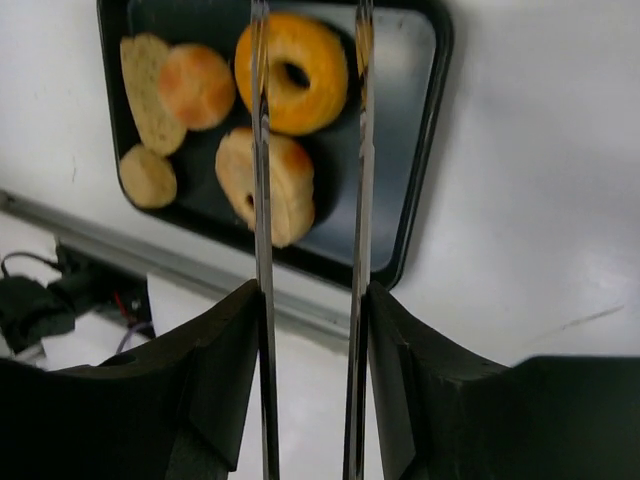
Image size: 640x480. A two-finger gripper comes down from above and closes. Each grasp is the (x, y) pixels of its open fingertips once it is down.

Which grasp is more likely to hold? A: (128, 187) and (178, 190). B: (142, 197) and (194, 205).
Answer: A

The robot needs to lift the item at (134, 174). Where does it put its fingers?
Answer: [[145, 208], [153, 142]]

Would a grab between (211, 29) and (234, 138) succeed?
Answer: No

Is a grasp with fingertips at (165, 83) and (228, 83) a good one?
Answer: Yes

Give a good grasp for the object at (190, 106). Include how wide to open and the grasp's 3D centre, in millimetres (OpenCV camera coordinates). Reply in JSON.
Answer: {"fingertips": [[191, 37], [201, 132]], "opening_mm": 78, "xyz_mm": [-114, -130, 338]}

